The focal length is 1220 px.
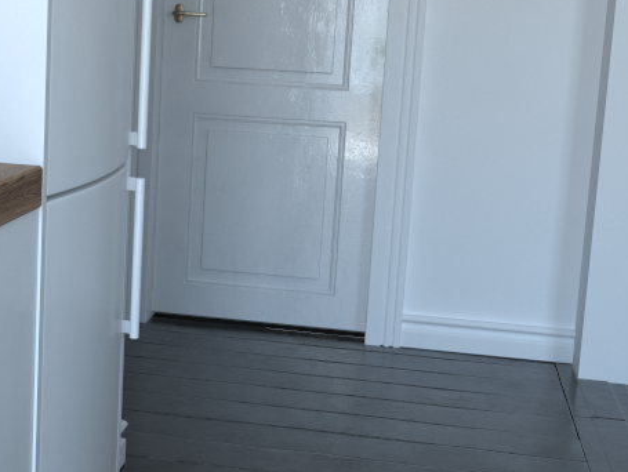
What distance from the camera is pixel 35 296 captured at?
82.2 inches

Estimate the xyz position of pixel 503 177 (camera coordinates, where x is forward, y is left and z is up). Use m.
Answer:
(4.23, -0.64, 0.20)

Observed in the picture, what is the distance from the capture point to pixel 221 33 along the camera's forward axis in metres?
4.29

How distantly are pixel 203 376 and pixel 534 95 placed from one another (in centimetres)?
146

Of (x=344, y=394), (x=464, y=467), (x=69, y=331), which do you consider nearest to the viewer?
(x=69, y=331)

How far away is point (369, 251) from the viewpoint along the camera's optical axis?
4.38 metres

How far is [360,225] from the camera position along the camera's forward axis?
436 centimetres

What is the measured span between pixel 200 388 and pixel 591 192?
1458 mm

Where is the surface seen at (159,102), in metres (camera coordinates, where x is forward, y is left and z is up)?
(4.35, 0.56, 0.48)

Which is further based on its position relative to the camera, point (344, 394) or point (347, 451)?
point (344, 394)

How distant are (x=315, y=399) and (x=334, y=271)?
792mm

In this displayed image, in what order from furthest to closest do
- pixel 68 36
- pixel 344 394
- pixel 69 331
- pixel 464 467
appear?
pixel 344 394 → pixel 464 467 → pixel 69 331 → pixel 68 36

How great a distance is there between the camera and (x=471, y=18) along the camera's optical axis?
163 inches

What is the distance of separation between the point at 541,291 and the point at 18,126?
2.61 metres

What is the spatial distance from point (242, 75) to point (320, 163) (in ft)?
1.38

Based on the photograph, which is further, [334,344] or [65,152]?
[334,344]

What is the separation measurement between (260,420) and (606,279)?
129 centimetres

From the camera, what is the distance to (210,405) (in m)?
3.58

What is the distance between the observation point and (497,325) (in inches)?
169

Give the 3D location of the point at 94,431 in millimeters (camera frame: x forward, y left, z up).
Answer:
(2457, 447, -398)

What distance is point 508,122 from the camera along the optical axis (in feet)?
13.8

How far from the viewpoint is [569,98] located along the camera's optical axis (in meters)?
4.16

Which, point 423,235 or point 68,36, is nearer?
point 68,36
